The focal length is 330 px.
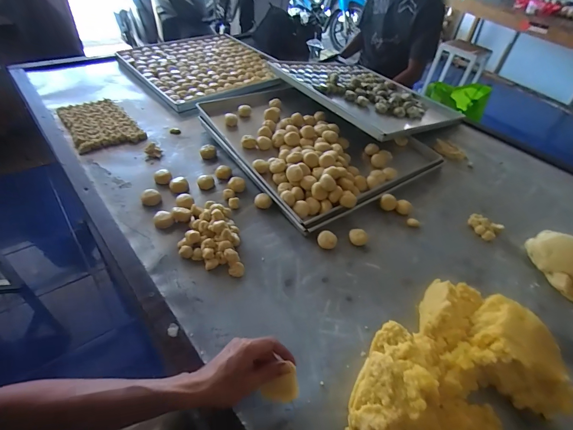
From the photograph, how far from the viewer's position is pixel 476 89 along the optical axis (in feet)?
4.404

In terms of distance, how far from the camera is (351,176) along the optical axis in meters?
0.778

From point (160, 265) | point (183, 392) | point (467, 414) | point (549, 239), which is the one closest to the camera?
point (183, 392)

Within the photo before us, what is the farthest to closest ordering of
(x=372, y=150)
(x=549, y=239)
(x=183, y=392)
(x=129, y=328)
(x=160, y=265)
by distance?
(x=129, y=328) > (x=372, y=150) > (x=549, y=239) > (x=160, y=265) > (x=183, y=392)

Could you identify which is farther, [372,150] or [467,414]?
[372,150]

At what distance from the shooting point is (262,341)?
43.4cm

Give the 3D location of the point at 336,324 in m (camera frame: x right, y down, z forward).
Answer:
(0.085, 0.186, 0.556)

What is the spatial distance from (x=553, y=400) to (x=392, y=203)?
1.427 ft

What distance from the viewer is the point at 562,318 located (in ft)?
1.952

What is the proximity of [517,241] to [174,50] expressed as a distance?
128.1 cm

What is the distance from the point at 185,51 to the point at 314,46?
50.7cm

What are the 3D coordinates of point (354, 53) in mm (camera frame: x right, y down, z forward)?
(337, -798, 1613)

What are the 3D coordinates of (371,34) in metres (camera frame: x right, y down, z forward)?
(0.386, -0.818, 1.478)

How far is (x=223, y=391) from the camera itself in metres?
0.392

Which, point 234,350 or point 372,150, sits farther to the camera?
point 372,150

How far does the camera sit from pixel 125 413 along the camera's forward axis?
37.7cm

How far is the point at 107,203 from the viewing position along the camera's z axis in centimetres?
70.0

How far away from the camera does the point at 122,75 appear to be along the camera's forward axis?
3.785ft

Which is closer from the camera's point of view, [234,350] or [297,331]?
[234,350]

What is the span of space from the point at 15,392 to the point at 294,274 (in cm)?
41.4

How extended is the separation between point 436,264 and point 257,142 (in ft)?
1.669

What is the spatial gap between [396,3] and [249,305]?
4.408ft

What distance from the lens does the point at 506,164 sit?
92.6cm
